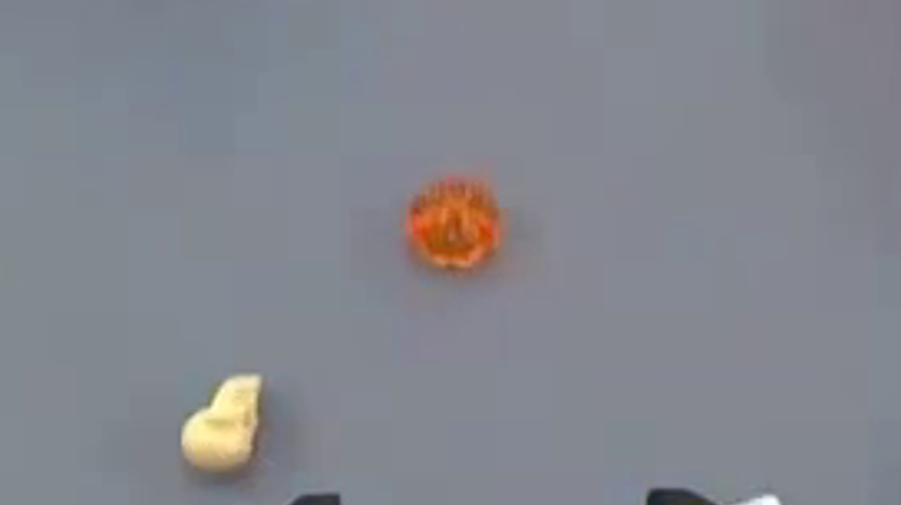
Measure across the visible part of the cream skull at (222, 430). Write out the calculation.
Physical span: about 2.1 cm
Opposite edges: (222, 381), (222, 473)
Span in the image = 473 - 381 = 92 px
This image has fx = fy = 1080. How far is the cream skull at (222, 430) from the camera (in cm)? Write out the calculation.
Depth = focal length * physical span / span in the image = 1080 * 2.1 / 92 = 24.7 cm
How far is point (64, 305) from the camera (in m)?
0.27
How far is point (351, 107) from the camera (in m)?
0.29
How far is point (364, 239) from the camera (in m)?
0.27
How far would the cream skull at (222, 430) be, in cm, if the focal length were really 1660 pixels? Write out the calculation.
Depth = focal length * physical span / span in the image = 1660 * 2.1 / 92 = 37.9 cm
